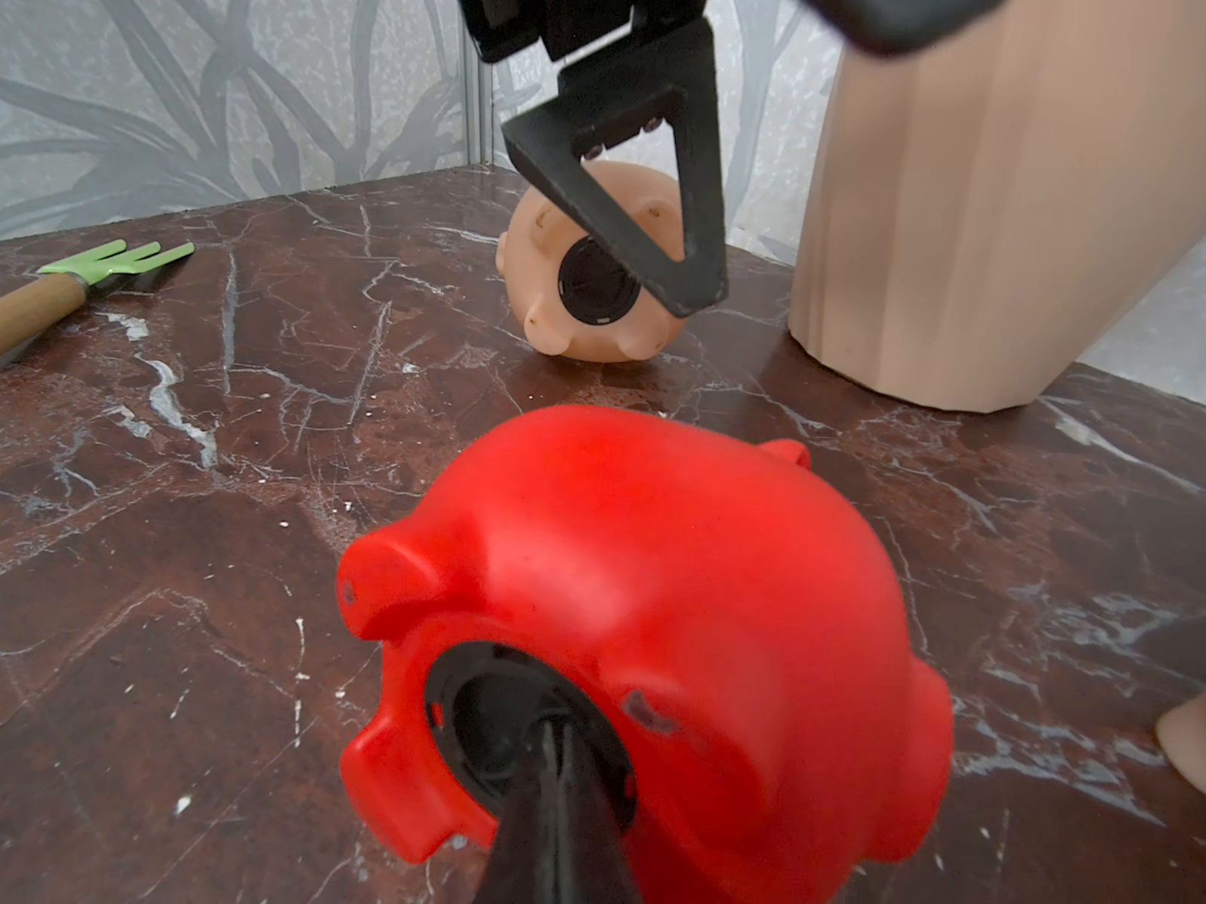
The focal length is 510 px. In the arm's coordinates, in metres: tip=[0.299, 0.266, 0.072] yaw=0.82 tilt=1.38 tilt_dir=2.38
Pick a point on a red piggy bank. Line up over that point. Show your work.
Red piggy bank: at (630, 559)
Going straight down, the gripper lands at: (553, 745)
Offset right in the image ≈ 0.009 m
Offset up in the image ≈ 0.007 m
Image right, in the arm's axes = (cos(yaw), sin(yaw)) = (cos(0.82), sin(0.82)) = (0.682, 0.731)
Image up, in the arm's axes = (-sin(yaw), cos(yaw)) = (-0.731, 0.682)
Move = offset right · image right + offset up · image up = 0.009 · (0.682, 0.731) + 0.007 · (-0.731, 0.682) = (0.001, 0.011) m
New position = tip + move = (0.299, 0.266) + (0.001, 0.011) = (0.300, 0.277) m
Length of the move = √(0.001² + 0.011²) = 0.011 m
Lined up to begin with (within 0.02 m)? 0.011 < 0.02, so yes
